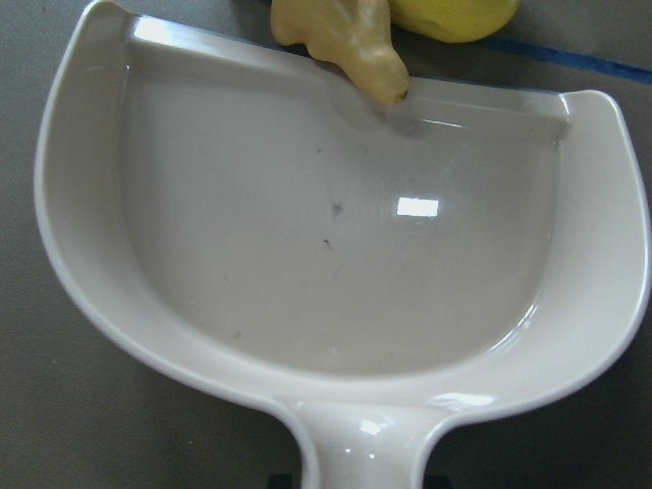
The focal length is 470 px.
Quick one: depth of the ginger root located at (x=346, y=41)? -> 211 millimetres.
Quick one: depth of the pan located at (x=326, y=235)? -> 205 millimetres.
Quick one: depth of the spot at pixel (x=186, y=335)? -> 183 millimetres.
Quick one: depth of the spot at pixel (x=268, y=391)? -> 165 millimetres.
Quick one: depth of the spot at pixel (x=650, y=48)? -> 274 millimetres.
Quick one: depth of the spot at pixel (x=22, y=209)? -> 191 millimetres.
